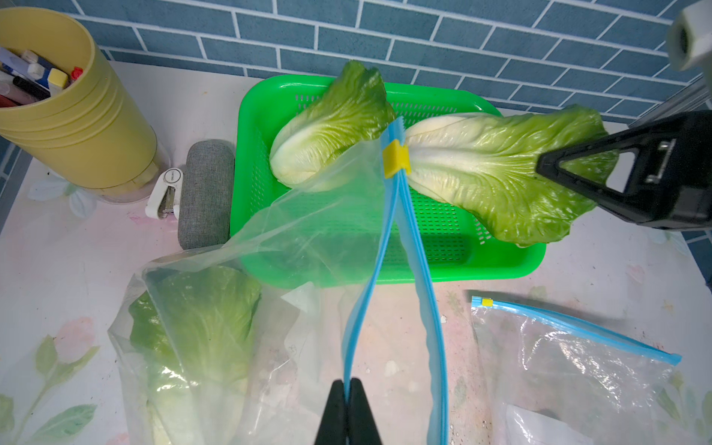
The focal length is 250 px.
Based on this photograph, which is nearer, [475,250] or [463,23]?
[475,250]

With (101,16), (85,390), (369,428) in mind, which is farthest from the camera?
(101,16)

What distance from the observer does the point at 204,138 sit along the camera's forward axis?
1.288 feet

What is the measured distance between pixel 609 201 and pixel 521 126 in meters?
0.088

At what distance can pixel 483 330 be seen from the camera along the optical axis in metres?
0.360

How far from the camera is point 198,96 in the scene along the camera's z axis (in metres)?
0.419

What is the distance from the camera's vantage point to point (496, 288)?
39.5 cm

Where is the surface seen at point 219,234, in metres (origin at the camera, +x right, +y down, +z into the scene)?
(-0.175, 0.015, 0.315)

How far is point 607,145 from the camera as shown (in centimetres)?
19.1

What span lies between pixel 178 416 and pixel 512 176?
1.211 feet

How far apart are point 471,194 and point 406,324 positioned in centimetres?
18.6

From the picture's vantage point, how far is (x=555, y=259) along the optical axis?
43.7cm

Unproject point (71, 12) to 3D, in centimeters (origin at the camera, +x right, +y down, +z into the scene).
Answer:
(-40.6, -28.0, 36.5)

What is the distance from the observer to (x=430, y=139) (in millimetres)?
259

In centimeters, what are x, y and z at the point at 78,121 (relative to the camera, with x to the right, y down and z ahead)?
(-25.2, -8.6, 22.6)

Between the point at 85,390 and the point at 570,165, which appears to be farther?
the point at 85,390

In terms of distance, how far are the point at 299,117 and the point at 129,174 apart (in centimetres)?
21.3

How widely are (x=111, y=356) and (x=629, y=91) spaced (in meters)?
0.952

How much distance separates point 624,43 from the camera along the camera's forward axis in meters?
0.461

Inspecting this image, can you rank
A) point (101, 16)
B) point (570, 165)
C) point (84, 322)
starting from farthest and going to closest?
point (101, 16), point (84, 322), point (570, 165)

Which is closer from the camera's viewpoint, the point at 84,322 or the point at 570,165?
the point at 570,165

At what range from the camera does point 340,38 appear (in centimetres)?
42.0

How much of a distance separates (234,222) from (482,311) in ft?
1.154
